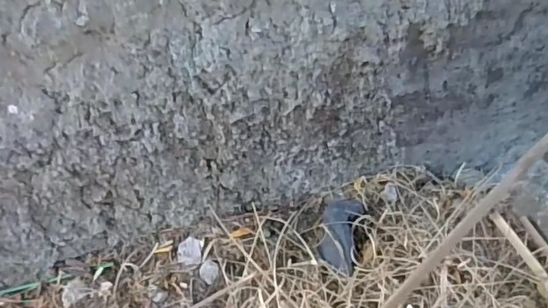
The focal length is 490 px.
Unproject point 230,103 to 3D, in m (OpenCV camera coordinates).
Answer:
(-0.085, -0.103, 1.051)

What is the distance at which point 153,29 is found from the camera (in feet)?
3.162

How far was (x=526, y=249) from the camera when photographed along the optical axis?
1.001 metres

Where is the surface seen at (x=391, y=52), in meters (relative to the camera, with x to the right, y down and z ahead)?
(0.266, -0.227, 1.097)

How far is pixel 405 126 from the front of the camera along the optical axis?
4.012 ft

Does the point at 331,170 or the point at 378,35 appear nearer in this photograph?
the point at 378,35

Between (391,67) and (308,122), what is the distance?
0.227 m

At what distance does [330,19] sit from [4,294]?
923mm

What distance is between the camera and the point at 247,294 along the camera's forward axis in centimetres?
105.9

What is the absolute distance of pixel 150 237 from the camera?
3.863ft

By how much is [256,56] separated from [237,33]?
5.8 centimetres

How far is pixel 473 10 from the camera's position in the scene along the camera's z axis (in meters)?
1.103

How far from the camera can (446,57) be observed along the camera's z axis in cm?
114.6

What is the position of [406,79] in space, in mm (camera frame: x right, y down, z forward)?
(317, -177, 1154)

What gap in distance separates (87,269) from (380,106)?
75.8 centimetres

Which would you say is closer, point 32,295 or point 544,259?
point 544,259

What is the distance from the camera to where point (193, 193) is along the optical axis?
115.1 cm

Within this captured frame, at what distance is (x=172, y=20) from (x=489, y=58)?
0.749 metres

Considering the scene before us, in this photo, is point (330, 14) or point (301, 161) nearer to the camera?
point (330, 14)

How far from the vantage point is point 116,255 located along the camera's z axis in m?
1.163

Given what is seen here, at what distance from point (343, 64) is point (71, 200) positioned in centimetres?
64.6
